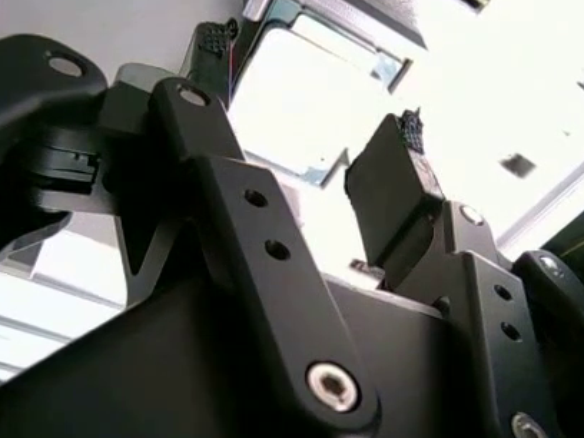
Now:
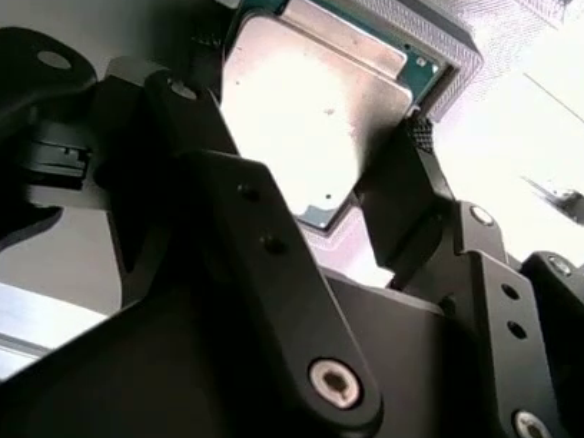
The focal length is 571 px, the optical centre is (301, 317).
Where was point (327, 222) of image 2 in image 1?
[321, 179]
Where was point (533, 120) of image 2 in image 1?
[475, 96]
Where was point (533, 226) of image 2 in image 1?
[484, 181]
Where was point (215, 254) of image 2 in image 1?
on the gripper
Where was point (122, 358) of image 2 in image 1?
on the gripper
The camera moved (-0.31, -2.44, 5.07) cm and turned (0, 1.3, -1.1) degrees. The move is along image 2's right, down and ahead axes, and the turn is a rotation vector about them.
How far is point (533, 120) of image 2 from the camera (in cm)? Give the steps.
Same point in image 1: (475, 96)
Lens distortion: small
Without the rotation = (475, 96) rotated by (0, -1.3, 1.1) degrees = (465, 101)
Parallax in x = 465 - 533 = -68 px
Pixels from centre = 465 - 301 = 164 px
Depth = (focal length × move right - pixels from centre × move ahead) / parallax = (571 × (-0.31) - 164 × 5.07) / (-68) = (-177.01 - 831.48) / (-68) = -1008.49 / (-68) = 14.8 cm
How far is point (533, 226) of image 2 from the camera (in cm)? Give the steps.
Same point in image 1: (484, 181)
Lens distortion: small
Without the rotation = (484, 181) rotated by (0, -1.3, 1.1) degrees = (472, 185)
Parallax in x = 472 - 533 = -61 px
Pixels from centre = 472 - 301 = 171 px
Depth = (focal length × move right - pixels from centre × move ahead) / parallax = (571 × (-0.31) - 171 × 5.07) / (-61) = (-177.01 - 866.97) / (-61) = -1043.98 / (-61) = 17.1 cm
